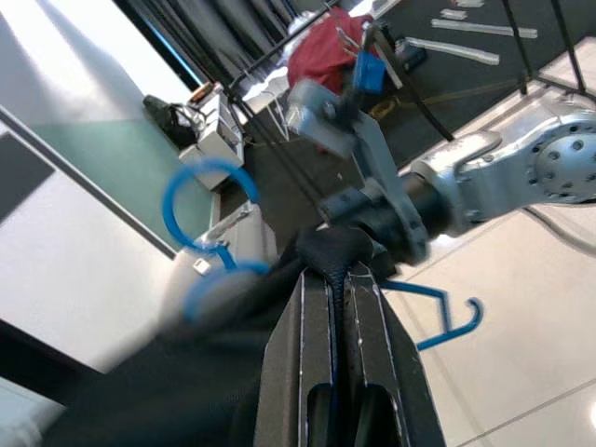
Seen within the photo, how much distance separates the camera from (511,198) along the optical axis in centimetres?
27.2

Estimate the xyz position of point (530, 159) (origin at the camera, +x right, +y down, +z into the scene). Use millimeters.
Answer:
(157, -41, 259)

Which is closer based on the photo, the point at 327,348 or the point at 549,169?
the point at 327,348

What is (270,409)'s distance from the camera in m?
0.06

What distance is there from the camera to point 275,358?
7.1 centimetres

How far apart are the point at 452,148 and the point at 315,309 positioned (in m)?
0.24

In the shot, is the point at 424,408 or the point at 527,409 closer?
the point at 424,408

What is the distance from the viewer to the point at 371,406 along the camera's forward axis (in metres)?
0.07

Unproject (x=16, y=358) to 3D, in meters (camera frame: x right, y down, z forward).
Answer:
(-0.783, 0.383, 1.036)

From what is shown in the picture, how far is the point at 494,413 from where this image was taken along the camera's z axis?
93.6cm

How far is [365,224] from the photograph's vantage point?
251 mm

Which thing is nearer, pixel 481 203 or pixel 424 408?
pixel 424 408

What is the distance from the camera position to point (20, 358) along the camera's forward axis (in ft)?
3.40

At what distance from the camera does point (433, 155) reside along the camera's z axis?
0.927ft

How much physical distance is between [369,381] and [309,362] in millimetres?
11

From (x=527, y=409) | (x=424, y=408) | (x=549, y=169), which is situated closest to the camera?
(x=424, y=408)

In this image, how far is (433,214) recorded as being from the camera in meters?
0.27

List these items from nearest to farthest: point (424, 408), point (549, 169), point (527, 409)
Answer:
point (424, 408), point (549, 169), point (527, 409)

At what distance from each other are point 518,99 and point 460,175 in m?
1.53

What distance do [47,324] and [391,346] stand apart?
4.232 ft

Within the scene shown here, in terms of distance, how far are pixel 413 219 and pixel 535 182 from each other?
92 mm

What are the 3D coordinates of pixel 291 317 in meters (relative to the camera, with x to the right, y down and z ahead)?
(-0.002, 0.021, 0.082)
